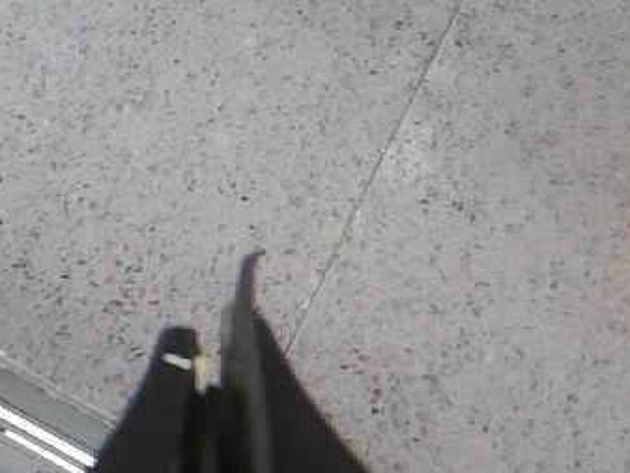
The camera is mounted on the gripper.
The 3D distance between the point at x=90, y=365 and the point at x=427, y=133 comes to 13.8 cm.
The point at x=90, y=365 is at a depth of 27.7 cm.
Out of the point at x=137, y=423 and the point at x=427, y=133, the one further from the camera is the point at x=427, y=133.
The estimated depth of the point at x=172, y=6 from the camera is 33.4 cm.
In this image, the depth of the point at x=357, y=176 is roughly 31.4 cm.
The point at x=357, y=176 and the point at x=172, y=6 are 9.6 cm apart.
The point at x=146, y=225 appears at a camera distance of 29.7 cm.
From where the picture was taken, the point at x=320, y=187 is about 31.0 cm away.
